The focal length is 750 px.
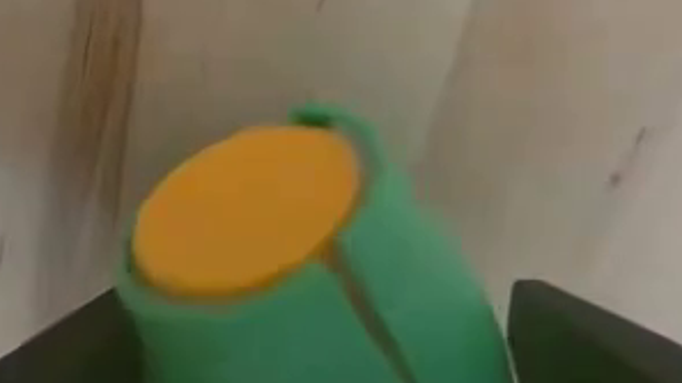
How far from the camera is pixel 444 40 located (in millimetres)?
108

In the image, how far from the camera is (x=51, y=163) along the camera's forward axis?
4.13 inches

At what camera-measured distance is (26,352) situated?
0.077 meters

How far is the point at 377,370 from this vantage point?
0.081m

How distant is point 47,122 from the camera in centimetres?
10.2

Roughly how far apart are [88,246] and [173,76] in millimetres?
31

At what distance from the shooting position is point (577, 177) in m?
0.125

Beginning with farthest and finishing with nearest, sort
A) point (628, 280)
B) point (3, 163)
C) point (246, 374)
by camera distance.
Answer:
point (628, 280), point (3, 163), point (246, 374)

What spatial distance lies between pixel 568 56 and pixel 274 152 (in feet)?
0.168

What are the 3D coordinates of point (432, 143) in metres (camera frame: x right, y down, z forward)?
(0.014, -0.007, 0.116)

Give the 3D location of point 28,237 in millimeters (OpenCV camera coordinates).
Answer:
(-48, 7, 110)

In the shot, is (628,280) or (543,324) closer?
(543,324)

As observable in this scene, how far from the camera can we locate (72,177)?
107 mm

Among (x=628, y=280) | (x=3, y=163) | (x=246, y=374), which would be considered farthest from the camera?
(x=628, y=280)

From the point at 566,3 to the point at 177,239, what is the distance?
0.066m

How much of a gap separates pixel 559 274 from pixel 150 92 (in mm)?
77

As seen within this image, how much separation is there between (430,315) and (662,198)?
0.065 meters

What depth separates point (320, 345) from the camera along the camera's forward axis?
0.259ft

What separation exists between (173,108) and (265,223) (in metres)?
0.031

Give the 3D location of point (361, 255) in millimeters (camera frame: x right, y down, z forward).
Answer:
(2, 7, 79)

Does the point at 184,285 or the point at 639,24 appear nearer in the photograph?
the point at 184,285

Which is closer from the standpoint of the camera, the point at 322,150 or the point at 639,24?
the point at 322,150

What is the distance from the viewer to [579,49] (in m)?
0.114
